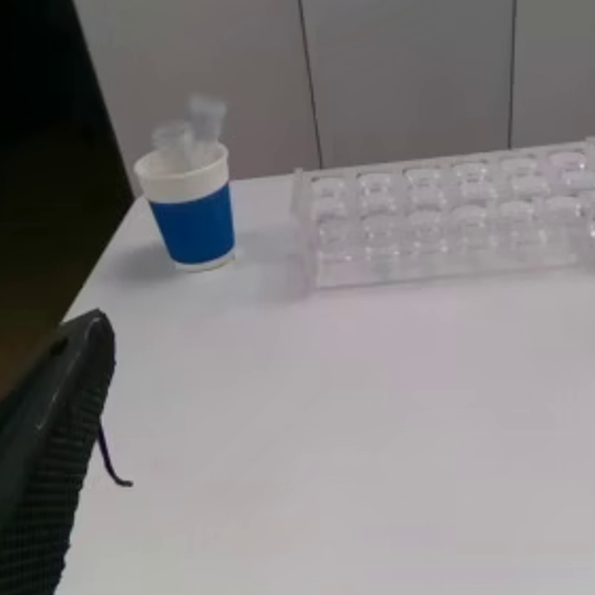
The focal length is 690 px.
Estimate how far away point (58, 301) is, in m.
2.164
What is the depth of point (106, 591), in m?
0.347
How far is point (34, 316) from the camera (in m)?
2.112
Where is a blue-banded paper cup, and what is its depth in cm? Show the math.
Location: (189, 195)
Endpoints: (182, 172), (192, 269)
Size in pixels = √((192 - 182)² + (269 - 172)²) = 98 px
Real size ≈ 8.4 cm
Depth = focal length · real size / size in pixels = 690 · 8.4 / 98 = 59.1 cm
